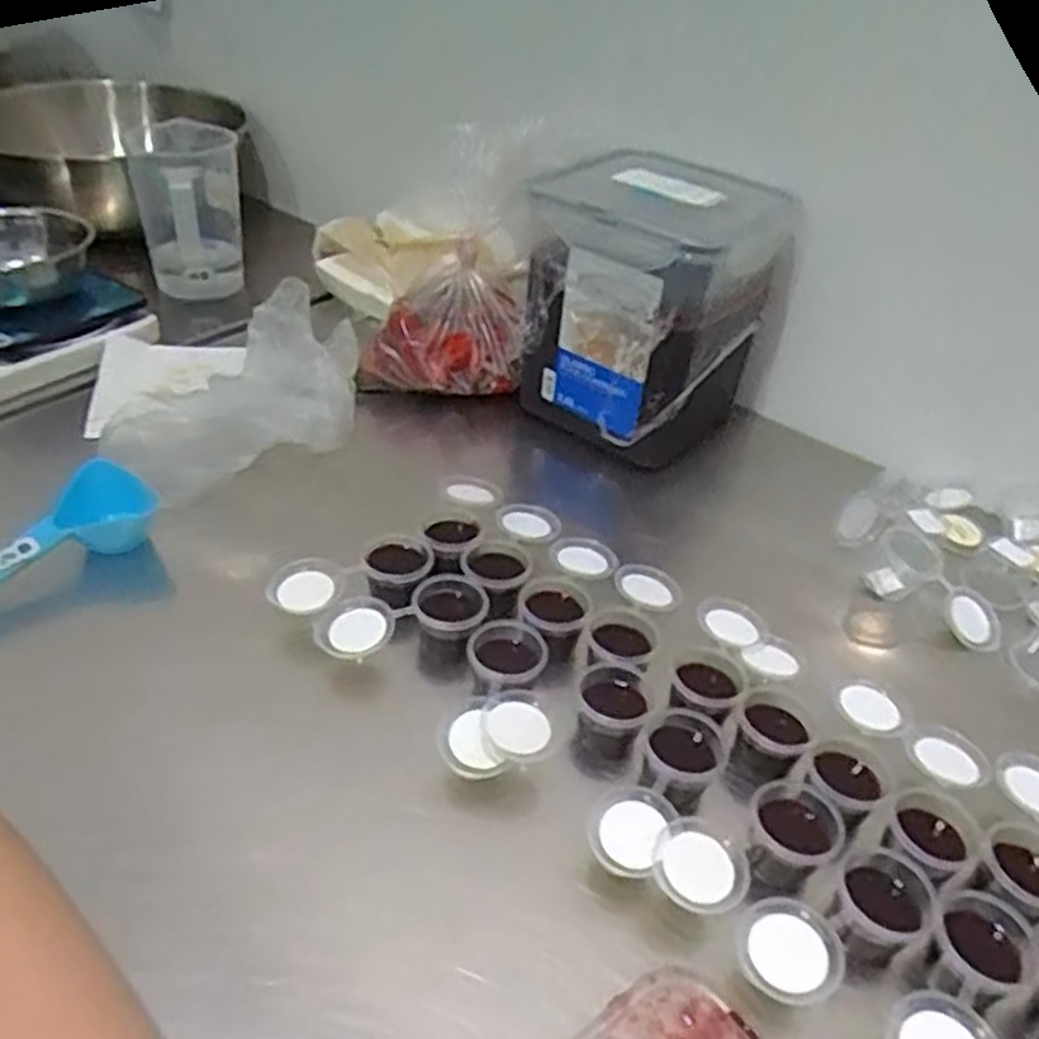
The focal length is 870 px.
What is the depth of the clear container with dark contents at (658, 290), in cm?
61.7
